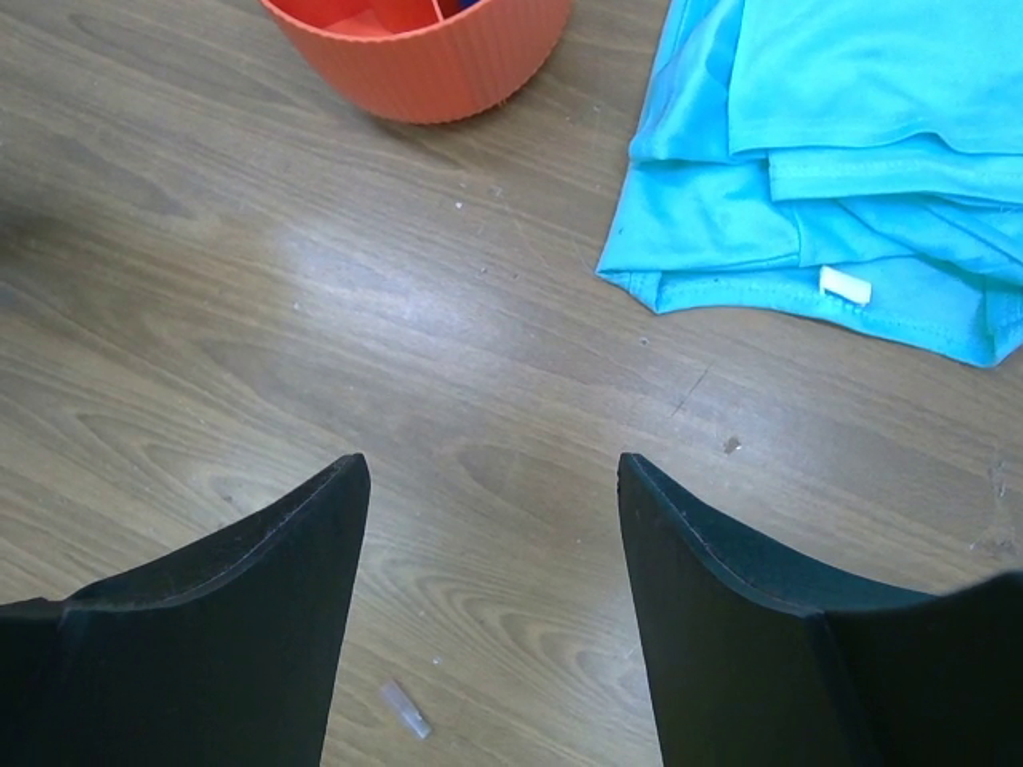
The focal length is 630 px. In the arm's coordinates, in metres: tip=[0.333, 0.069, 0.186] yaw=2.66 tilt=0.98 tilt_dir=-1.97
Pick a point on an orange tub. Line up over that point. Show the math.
Orange tub: at (409, 59)
Going straight down, the gripper lands at: (547, 460)
Gap right in the image ≈ -0.048 m
Gap up in the image ≈ 0.167 m
Image right, in the arm's axes = (cos(yaw), sin(yaw)) = (cos(2.66), sin(2.66)) = (-0.886, 0.463)
Image up, in the arm's axes = (-sin(yaw), cos(yaw)) = (-0.463, -0.886)
Move = gap right * image right + gap up * image up = -0.048 * (-0.886, 0.463) + 0.167 * (-0.463, -0.886) = (-0.035, -0.170) m
New position = tip + move = (0.333, 0.069) + (-0.035, -0.170) = (0.298, -0.101) m
Length of the move = sqrt((-0.035)^2 + (-0.170)^2) = 0.174 m
Lined up before the move (within 0.02 m)? 0.174 >= 0.02, so no
